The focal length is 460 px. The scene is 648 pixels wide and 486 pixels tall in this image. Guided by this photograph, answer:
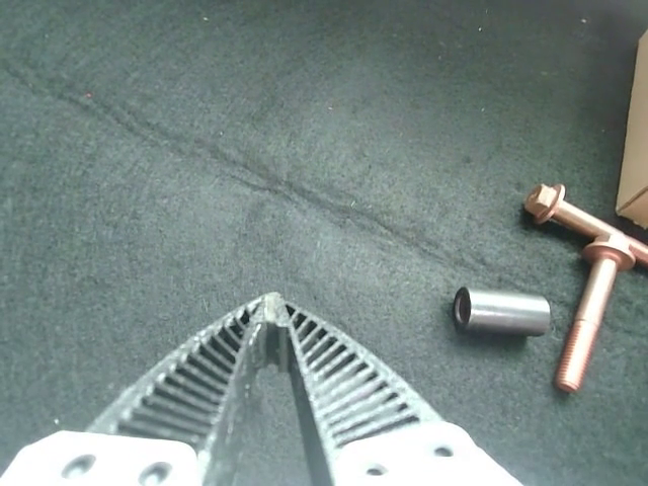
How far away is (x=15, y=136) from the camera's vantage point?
206 mm

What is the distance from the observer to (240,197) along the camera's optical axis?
205 mm

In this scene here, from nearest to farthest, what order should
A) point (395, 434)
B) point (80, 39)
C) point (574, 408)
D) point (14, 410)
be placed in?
point (395, 434), point (14, 410), point (574, 408), point (80, 39)

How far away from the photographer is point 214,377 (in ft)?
0.315

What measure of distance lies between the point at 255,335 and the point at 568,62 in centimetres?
26.6

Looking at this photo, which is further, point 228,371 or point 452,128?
point 452,128

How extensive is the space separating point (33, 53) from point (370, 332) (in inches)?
8.45

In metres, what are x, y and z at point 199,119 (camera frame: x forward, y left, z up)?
(0.222, 0.060, 0.060)

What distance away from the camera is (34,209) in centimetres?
19.1

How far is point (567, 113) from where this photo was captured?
0.838ft

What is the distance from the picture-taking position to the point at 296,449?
0.530 feet

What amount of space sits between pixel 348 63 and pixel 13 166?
0.560 ft

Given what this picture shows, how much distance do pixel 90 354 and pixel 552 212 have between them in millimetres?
200

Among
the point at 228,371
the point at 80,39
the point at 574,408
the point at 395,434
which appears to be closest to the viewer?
the point at 395,434

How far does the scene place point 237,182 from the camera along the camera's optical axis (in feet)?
0.684

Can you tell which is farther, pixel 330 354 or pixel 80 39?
pixel 80 39

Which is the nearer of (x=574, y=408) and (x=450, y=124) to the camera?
(x=574, y=408)

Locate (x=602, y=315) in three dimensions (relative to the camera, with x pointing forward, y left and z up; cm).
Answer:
(20.2, -12.2, -3.2)

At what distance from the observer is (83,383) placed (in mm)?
163

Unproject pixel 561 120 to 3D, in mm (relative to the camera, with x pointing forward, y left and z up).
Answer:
(252, -130, 67)

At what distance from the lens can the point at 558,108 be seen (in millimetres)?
256

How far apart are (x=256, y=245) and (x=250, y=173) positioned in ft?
0.122

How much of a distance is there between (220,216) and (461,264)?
109 millimetres
